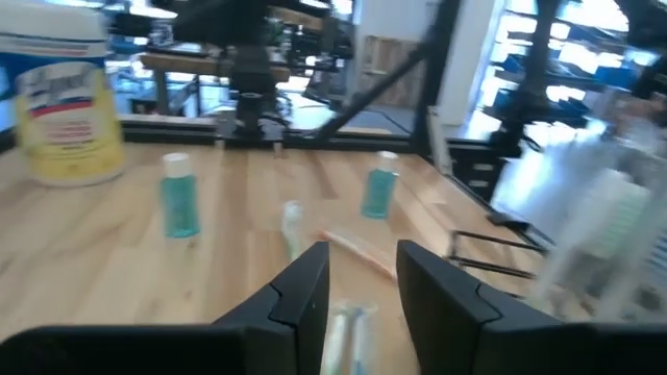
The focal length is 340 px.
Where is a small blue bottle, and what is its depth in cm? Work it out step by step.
Location: (179, 181)
Edge pixels: (175, 153), (182, 237)
Size in pixels = sqrt((182 - 175)^2 + (237 - 153)^2) = 84 px
Physical size ≈ 9.3 cm
Depth = focal length * physical size / size in pixels = 340 * 9.3 / 84 = 37.6 cm
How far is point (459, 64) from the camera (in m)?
4.326
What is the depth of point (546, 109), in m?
0.731
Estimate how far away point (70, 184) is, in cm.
43.0
